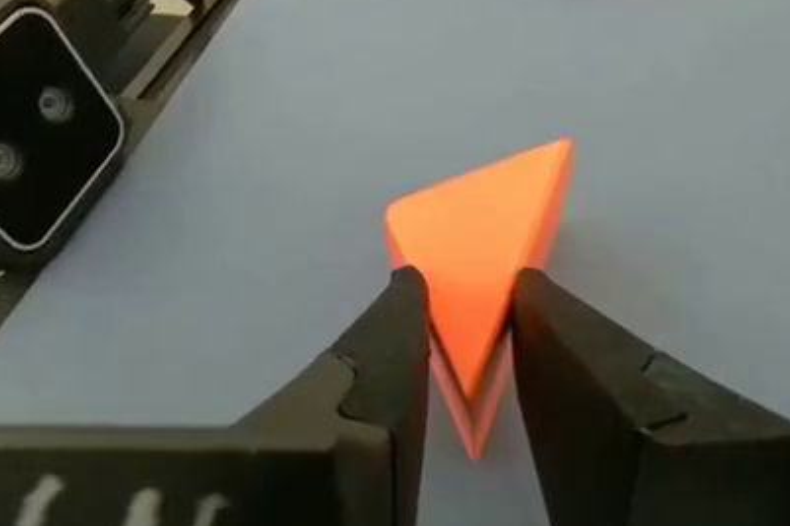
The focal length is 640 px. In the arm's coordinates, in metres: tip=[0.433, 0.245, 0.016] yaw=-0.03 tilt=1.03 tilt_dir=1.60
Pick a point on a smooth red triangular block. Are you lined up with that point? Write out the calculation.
Smooth red triangular block: pixel (483, 239)
Spot straight below the gripper: (467, 293)
Error right in the image ≈ 0.004 m
Error up in the image ≈ 0.006 m
Image right, in the arm's axes = (cos(yaw), sin(yaw)) = (cos(-0.03), sin(-0.03)) = (1.000, -0.030)
Image up, in the arm's axes = (-sin(yaw), cos(yaw)) = (0.030, 1.000)
Move = error right × image right + error up × image up = 0.004 × (1.000, -0.030) + 0.006 × (0.030, 1.000) = (0.004, 0.006) m
Goal = tip + move = (0.433, 0.245) + (0.004, 0.006) = (0.437, 0.251) m
Length of the move = √(0.004² + 0.006²) = 0.007 m
Lined up (within 0.02 m)? 0.007 < 0.02, so yes
